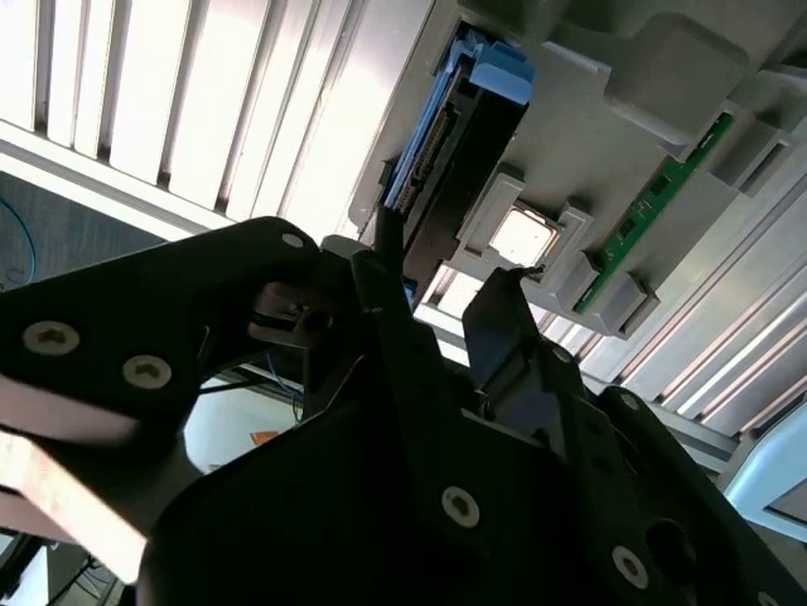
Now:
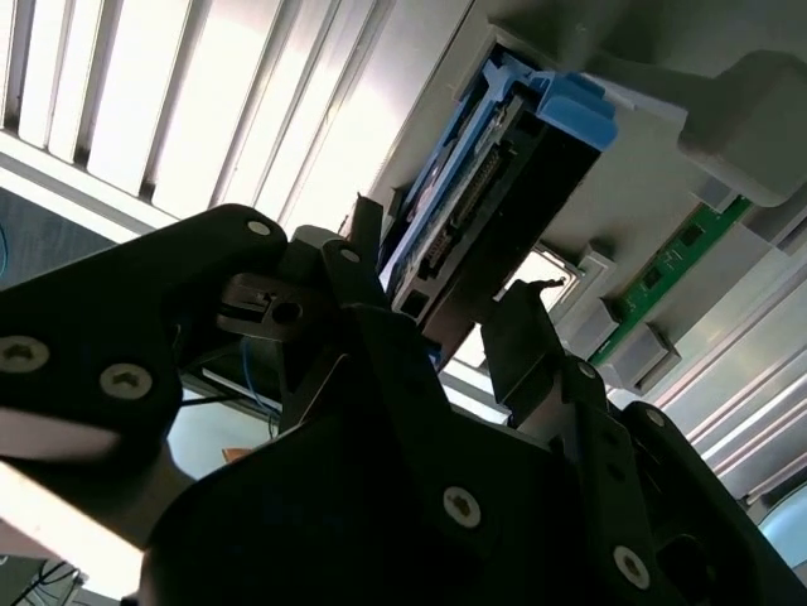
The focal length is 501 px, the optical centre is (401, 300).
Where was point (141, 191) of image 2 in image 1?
[159, 180]
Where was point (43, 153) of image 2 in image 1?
[70, 151]
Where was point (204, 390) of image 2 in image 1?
[229, 377]
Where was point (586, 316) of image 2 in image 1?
[569, 268]
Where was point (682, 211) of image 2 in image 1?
[652, 163]
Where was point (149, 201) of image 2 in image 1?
[166, 188]
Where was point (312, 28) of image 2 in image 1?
[301, 15]
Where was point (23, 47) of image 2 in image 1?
[47, 56]
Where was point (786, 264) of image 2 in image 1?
[757, 205]
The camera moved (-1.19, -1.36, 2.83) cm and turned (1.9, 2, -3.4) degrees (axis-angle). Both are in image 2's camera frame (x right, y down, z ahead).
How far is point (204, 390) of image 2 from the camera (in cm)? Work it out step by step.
Same point in image 1: (229, 377)
Lens distortion: small
Without the rotation = (229, 377) rotated by (-1.9, -2, 3.4) degrees = (203, 384)
Shift in y = 384 − 390 = -6 px, too small to triangulate
Estimated depth ≈ 123.2 cm
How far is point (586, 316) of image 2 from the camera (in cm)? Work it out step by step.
Same point in image 1: (569, 268)
Lens distortion: small
Without the rotation = (569, 268) rotated by (-1.9, -2, 3.4) degrees = (551, 294)
Shift in x = 551 − 586 = -35 px
Pixels from centre = 551 − 401 = 150 px
Depth = (focal length × move right − pixels from centre × move ahead) / shift = (501 × (-1.19) − 150 × 2.83) / (-35) = (-596.19 − 424.5) / (-35) = -1020.69 / (-35) = 29.2 cm
